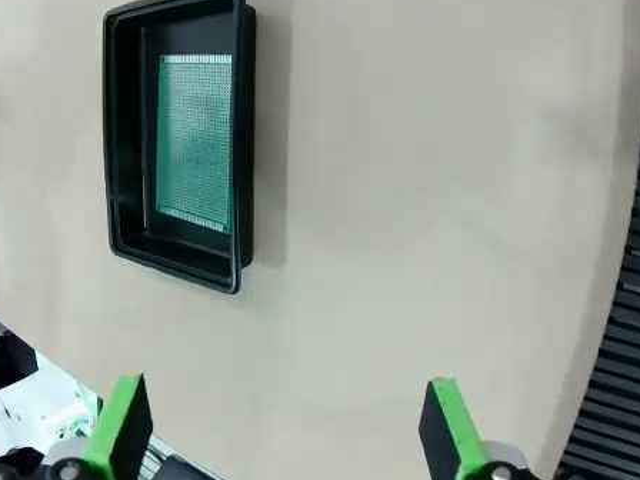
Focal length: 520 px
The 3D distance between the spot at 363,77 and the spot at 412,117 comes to three centimetres.
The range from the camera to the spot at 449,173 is twenty-five centimetres.
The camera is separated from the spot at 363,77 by twenty-six centimetres.
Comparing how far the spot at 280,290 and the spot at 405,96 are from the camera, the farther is the spot at 280,290.
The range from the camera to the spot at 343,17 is twenty-six centimetres.
